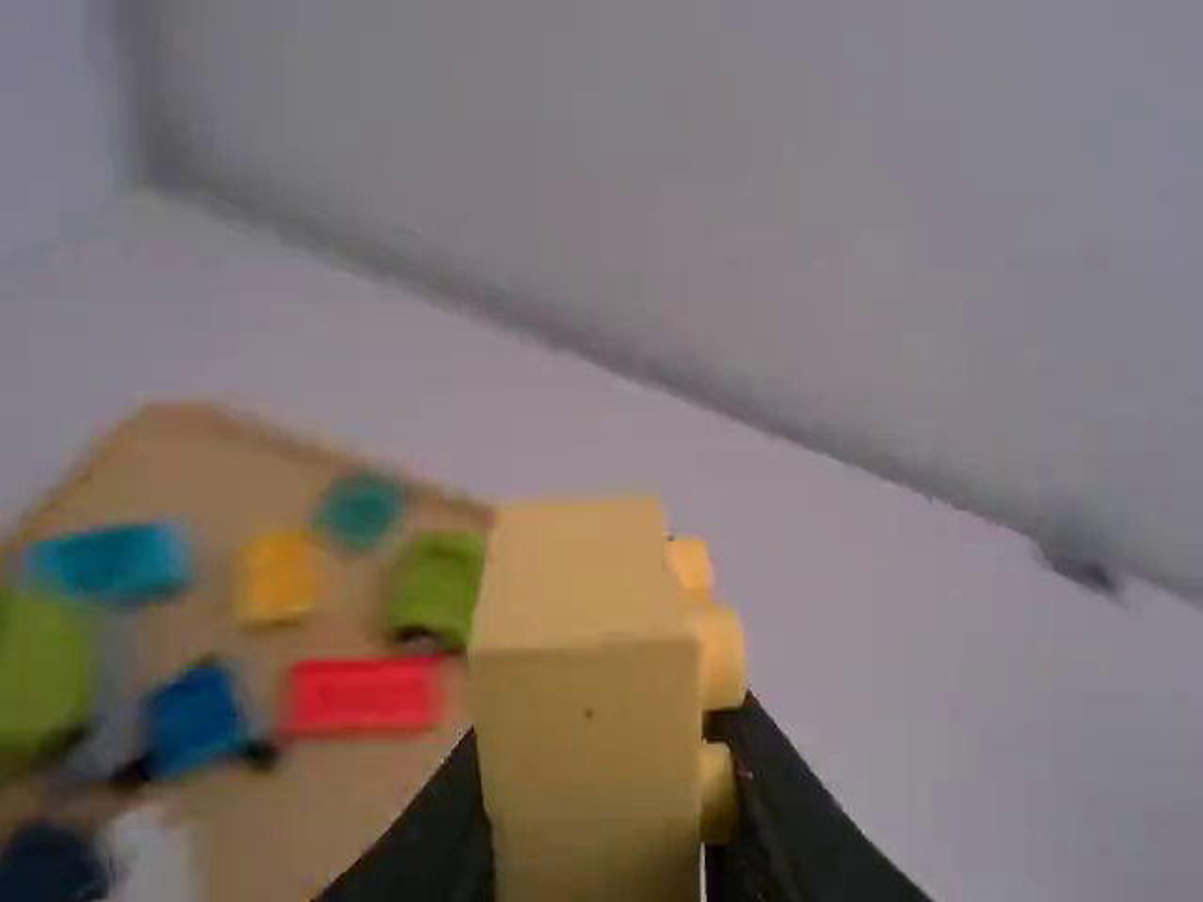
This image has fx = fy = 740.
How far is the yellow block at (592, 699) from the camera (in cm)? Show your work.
Real size ~ 2.1 cm
Opposite edges: (468, 699), (705, 699)
Size in the image = 705 - 468 = 237 px
Distance from the camera = focal length * real size / size in the image = 740 * 2.1 / 237 = 6.6 cm
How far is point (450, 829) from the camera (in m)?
0.060
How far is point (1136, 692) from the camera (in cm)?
49.0
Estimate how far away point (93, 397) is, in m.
0.386
